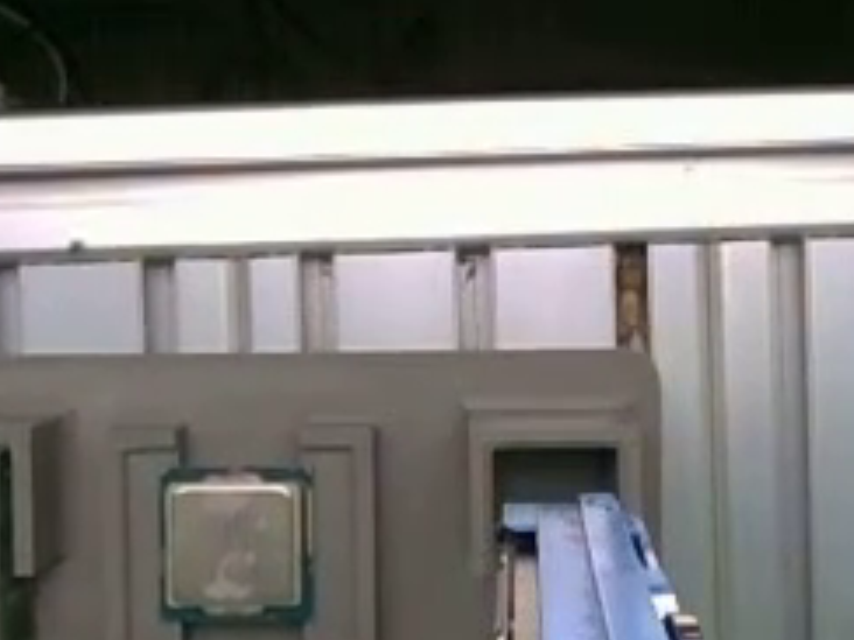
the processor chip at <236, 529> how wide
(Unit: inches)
1.3 inches
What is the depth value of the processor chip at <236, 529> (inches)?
12.9 inches
